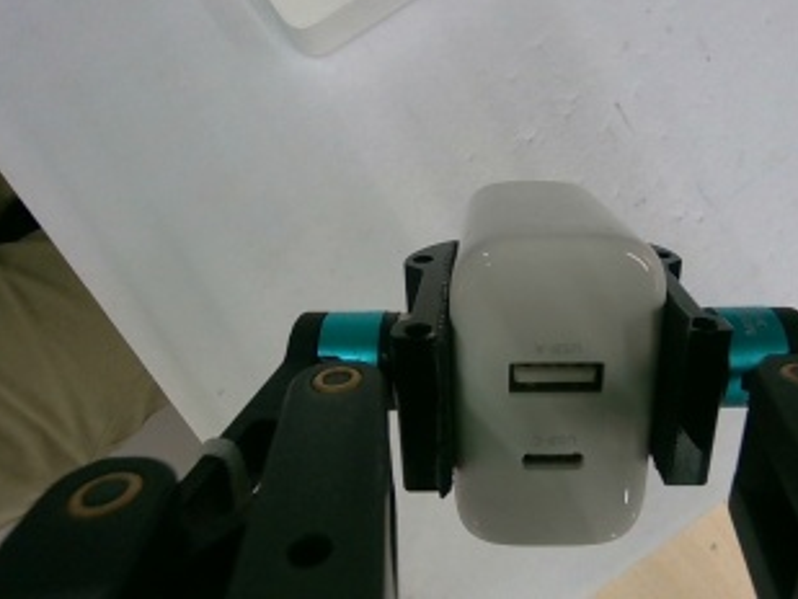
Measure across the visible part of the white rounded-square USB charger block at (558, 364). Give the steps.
Real span ≈ 3.1 cm
Endpoints: (455, 364), (654, 364)
Span in pixels = 654 - 455 = 199 px
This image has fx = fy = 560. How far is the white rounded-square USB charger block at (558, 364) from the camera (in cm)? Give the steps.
Distance = focal length * real span / span in pixels = 560 * 3.1 / 199 = 8.7 cm
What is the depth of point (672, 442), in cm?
8.6
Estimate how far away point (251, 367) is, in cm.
24.4
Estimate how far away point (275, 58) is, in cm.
23.9
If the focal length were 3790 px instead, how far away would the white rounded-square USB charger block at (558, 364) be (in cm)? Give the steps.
Distance = focal length * real span / span in pixels = 3790 * 3.1 / 199 = 59.0 cm
